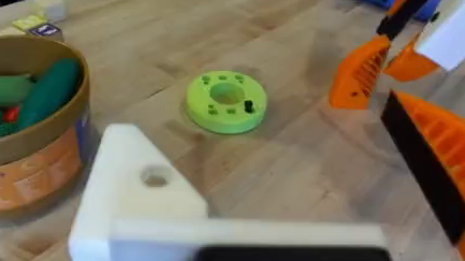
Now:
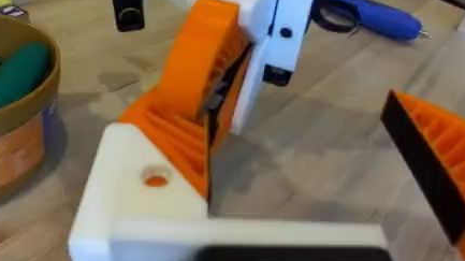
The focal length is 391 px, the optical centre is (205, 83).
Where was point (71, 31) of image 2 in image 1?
[102, 44]
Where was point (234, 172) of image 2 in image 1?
[267, 172]
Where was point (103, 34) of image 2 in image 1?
[133, 45]
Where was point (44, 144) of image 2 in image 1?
[80, 155]
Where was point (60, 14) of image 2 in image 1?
[92, 28]
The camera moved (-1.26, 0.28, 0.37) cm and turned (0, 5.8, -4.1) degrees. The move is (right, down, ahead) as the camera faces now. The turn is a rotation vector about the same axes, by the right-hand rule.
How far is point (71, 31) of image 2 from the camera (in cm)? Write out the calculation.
In image 1: (102, 44)
Lens distortion: small
With the camera's turn undone = (102, 44) rotated by (0, -5.8, 4.1) degrees = (62, 34)
Disparity in x = 62 - 71 = -9 px, too small to triangulate
Depth ~ 50.4 cm
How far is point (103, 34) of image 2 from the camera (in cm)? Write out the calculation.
In image 1: (133, 45)
Lens distortion: small
With the camera's turn undone = (133, 45) rotated by (0, -5.8, 4.1) degrees = (94, 37)
Disparity in x = 94 - 103 = -9 px, too small to triangulate
Depth ~ 51.2 cm
